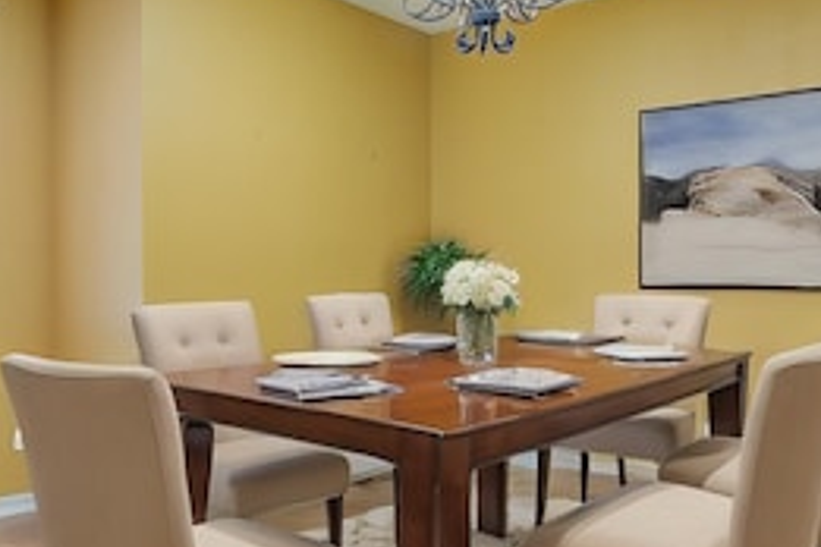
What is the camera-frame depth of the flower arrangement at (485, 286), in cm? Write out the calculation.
Opposite edges: (440, 286), (519, 286)
True size across the view ≈ 23.2 cm
Apparent size = 519 - 440 = 79 px
Focal length ≈ 870 px
Distance = focal length × true size / apparent size = 870 × 23.2 / 79 = 255.5 cm
